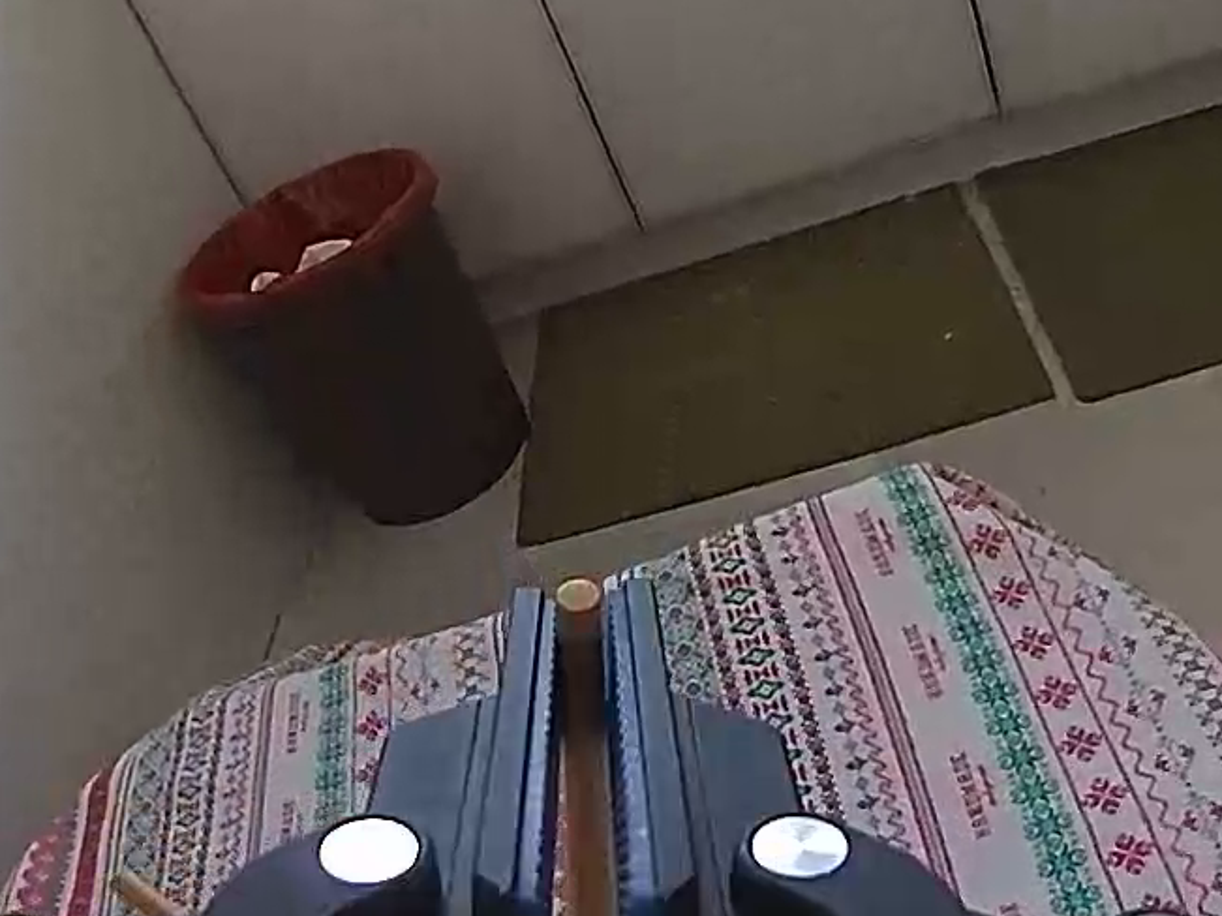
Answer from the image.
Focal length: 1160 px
[request] Suppose two copies of the bin near (353, 333) slid sideways at the same speed in opposite directions. Which way, right or left, is the one that exits the photo last going?
[reply] right
[request] Hit the bin near (353, 333) from its right side, as seen in the image: would it move toward the picture's middle?
[reply] no
